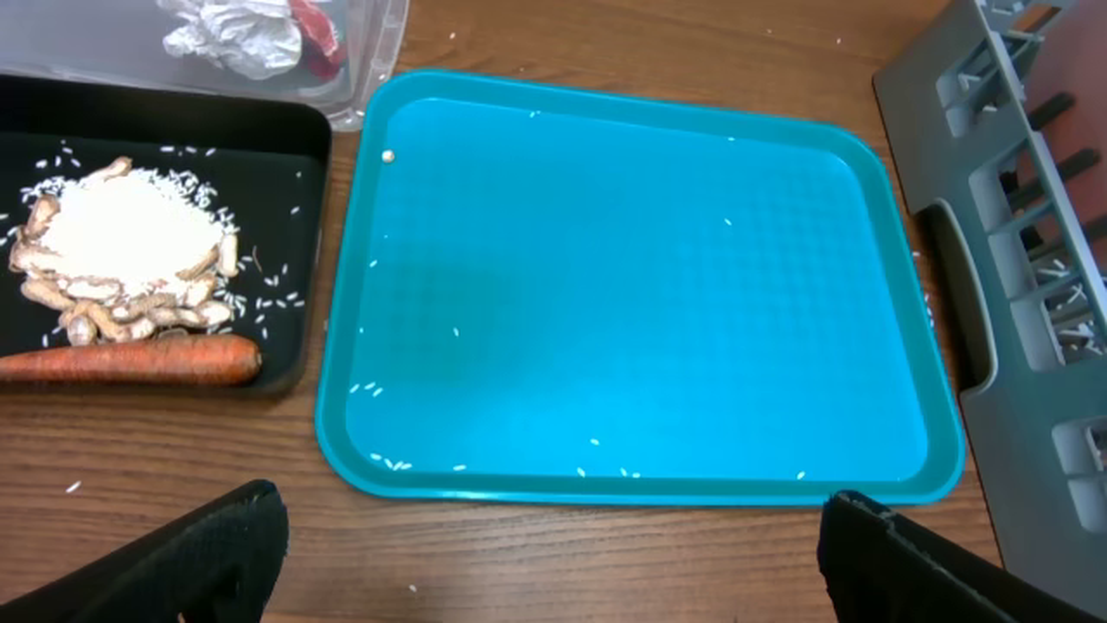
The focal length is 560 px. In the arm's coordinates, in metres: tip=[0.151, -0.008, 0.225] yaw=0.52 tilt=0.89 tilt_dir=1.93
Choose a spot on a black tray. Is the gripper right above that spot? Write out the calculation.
Black tray: pixel (113, 122)
Going straight down, the gripper lands at: (468, 546)
Offset right in the image: about -0.240 m
Offset up in the image: about 0.240 m
Image right, in the arm's axes = (cos(yaw), sin(yaw)) = (cos(0.52), sin(0.52)) = (0.868, 0.497)
Image up, in the arm's axes = (-sin(yaw), cos(yaw)) = (-0.497, 0.868)
Move = offset right * image right + offset up * image up = -0.240 * (0.868, 0.497) + 0.240 * (-0.497, 0.868) = (-0.328, 0.089) m
Target = tip + move = (0.151, -0.008) + (-0.328, 0.089) = (-0.177, 0.081) m
Length of the move = sqrt((-0.328)^2 + 0.089^2) = 0.340 m
Lined up (within 0.02 m)? 0.340 >= 0.02, so no
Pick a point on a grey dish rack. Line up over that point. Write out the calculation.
Grey dish rack: pixel (1028, 295)
Going straight down, the gripper lands at: (468, 546)
Offset right in the image: about 0.353 m
Offset up in the image: about 0.156 m
Image right, in the arm's axes = (cos(yaw), sin(yaw)) = (cos(0.52), sin(0.52)) = (0.868, 0.497)
Image up, in the arm's axes = (-sin(yaw), cos(yaw)) = (-0.497, 0.868)
Move = offset right * image right + offset up * image up = 0.353 * (0.868, 0.497) + 0.156 * (-0.497, 0.868) = (0.229, 0.311) m
Target = tip + move = (0.151, -0.008) + (0.229, 0.311) = (0.380, 0.303) m
Length of the move = sqrt(0.229^2 + 0.311^2) = 0.386 m
Lined up before the move (within 0.02 m)? 0.386 >= 0.02, so no
